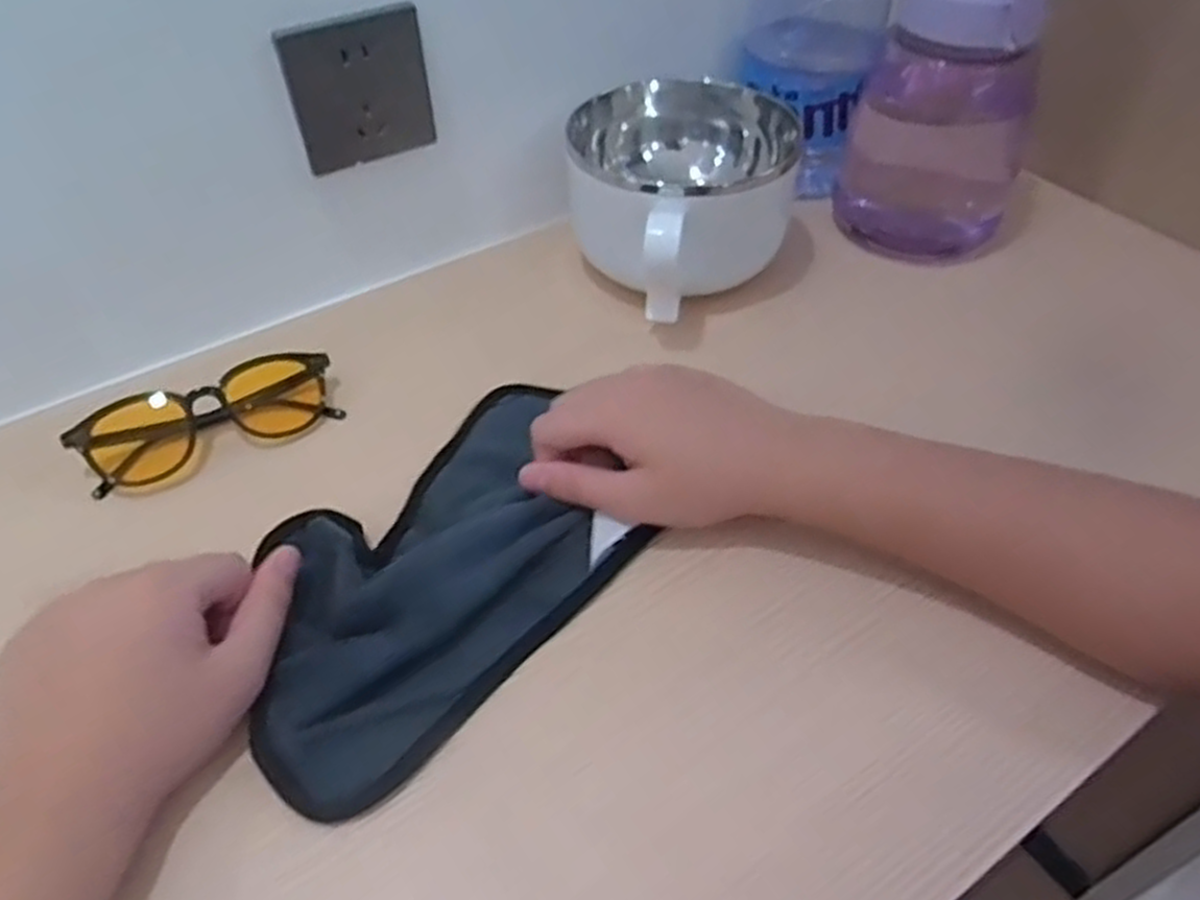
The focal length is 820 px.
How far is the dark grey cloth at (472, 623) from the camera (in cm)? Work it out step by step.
Edges: (553, 390), (300, 813)
Actual size ≈ 24.4 cm
Size in pixels = √((553 − 300)² + (813 − 390)²) = 493 px
Distance from the camera = focal length × actual size / size in pixels = 820 × 24.4 / 493 = 40.6 cm
